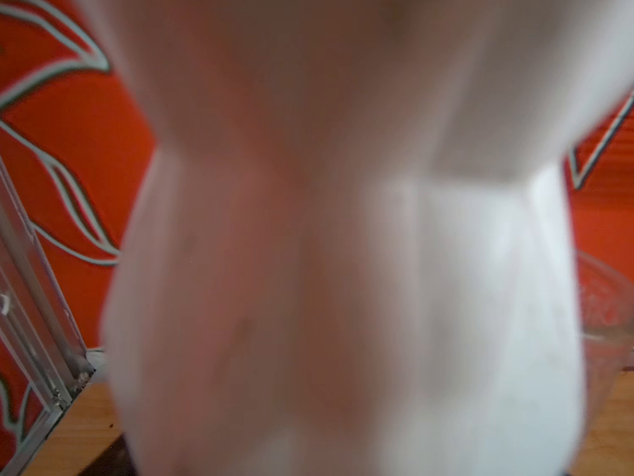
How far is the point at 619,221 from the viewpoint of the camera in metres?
0.264

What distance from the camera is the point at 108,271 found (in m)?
0.277

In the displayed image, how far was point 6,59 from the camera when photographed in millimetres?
201

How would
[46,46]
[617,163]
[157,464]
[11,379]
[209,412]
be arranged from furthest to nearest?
[11,379], [617,163], [46,46], [209,412], [157,464]

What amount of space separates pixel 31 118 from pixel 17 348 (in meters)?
0.190

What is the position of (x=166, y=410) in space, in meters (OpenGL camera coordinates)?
(-0.057, -0.061, -0.113)

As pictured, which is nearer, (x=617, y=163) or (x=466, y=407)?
(x=466, y=407)

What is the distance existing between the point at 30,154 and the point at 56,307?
0.138 m

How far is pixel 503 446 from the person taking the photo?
0.088 meters

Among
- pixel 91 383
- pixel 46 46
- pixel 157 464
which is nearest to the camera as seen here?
pixel 157 464

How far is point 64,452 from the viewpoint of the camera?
247 millimetres

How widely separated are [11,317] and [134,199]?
144 millimetres

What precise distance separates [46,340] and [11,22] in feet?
0.816

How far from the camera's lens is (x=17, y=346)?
0.267 m

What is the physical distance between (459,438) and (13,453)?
15.22 inches

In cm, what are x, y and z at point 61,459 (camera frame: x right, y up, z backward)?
(-20.4, -16.5, -24.2)

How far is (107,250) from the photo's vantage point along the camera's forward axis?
0.267 metres

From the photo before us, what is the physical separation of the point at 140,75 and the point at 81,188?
123 millimetres

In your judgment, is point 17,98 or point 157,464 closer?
point 157,464

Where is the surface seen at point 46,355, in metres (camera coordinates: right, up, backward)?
(-0.258, -0.104, -0.285)

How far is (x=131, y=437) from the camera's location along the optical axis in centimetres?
9.3

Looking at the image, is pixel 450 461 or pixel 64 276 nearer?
pixel 450 461

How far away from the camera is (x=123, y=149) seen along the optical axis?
22.8 centimetres
